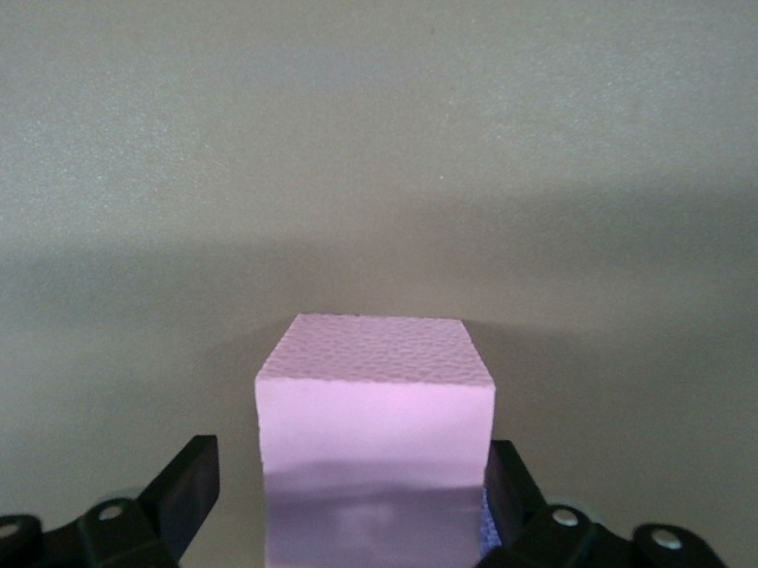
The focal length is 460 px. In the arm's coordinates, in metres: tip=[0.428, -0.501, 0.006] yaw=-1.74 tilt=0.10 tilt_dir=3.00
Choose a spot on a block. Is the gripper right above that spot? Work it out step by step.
Block: pixel (374, 405)
Spot straight below the gripper: (353, 462)
Gap right in the picture ≈ 0.010 m
Gap up in the picture ≈ 0.044 m
Picture right, in the arm's axes = (cos(yaw), sin(yaw)) = (cos(-1.74), sin(-1.74)) = (-0.168, -0.986)
Picture up, in the arm's axes = (-sin(yaw), cos(yaw)) = (0.986, -0.168)
Move = gap right × picture right + gap up × picture up = 0.010 × (-0.168, -0.986) + 0.044 × (0.986, -0.168) = (0.042, -0.017) m
New position = tip + move = (0.428, -0.501) + (0.042, -0.017) = (0.470, -0.518) m
Length of the move = √(0.042² + (-0.017)²) = 0.045 m
Lined up (within 0.02 m)? 0.045 ≥ 0.02, so no
